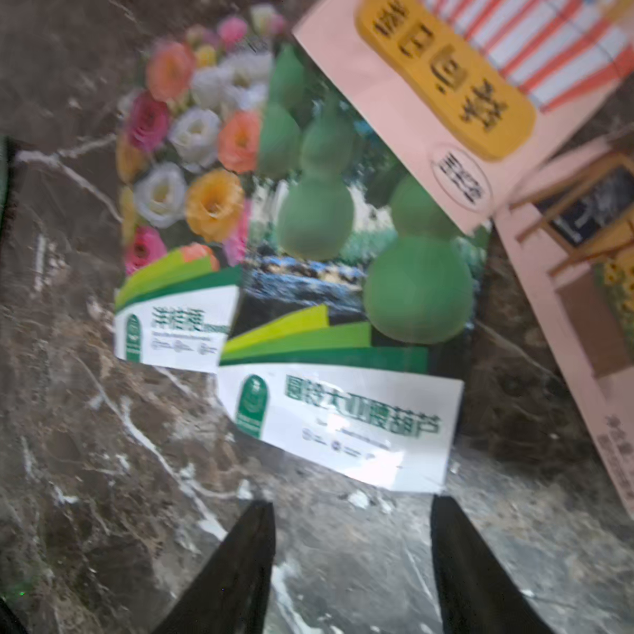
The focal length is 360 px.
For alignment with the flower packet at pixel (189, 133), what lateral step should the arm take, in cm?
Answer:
9.2 centimeters to the left
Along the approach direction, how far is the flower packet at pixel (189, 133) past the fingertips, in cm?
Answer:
about 15.7 centimeters
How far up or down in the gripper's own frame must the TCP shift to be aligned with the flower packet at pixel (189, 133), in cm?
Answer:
8.4 centimeters up
